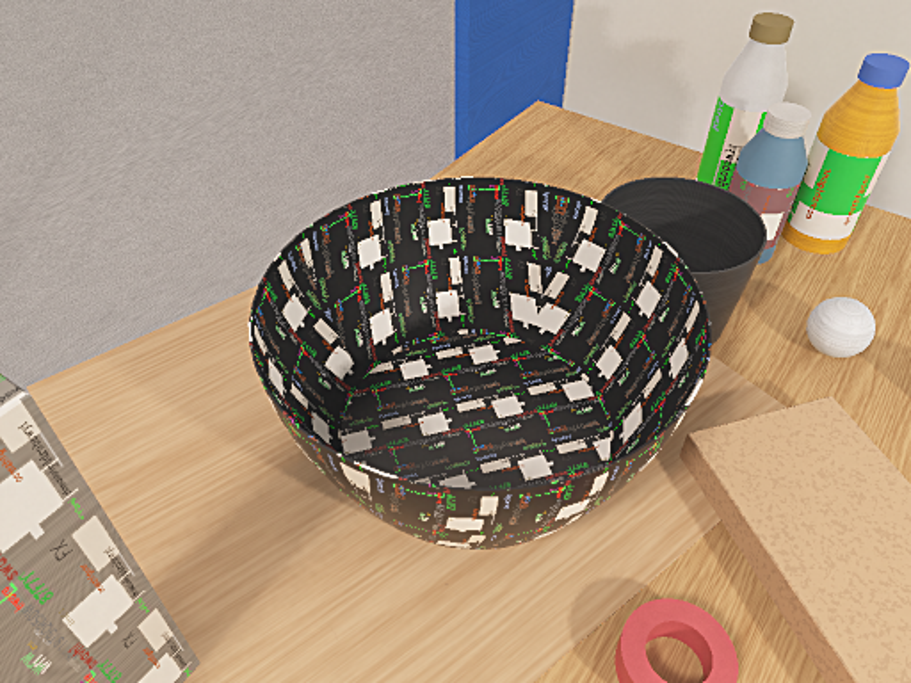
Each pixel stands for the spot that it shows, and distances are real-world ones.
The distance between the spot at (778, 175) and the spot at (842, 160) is 5.7 centimetres.
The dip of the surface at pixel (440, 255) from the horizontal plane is 72 deg.
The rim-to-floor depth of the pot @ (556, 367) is 11.0 centimetres.
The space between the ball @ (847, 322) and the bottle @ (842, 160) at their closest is 9.5 centimetres.
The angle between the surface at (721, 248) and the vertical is 5 deg.
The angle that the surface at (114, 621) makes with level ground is 90 deg.
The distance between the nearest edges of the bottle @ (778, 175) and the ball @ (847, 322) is 7.9 centimetres.
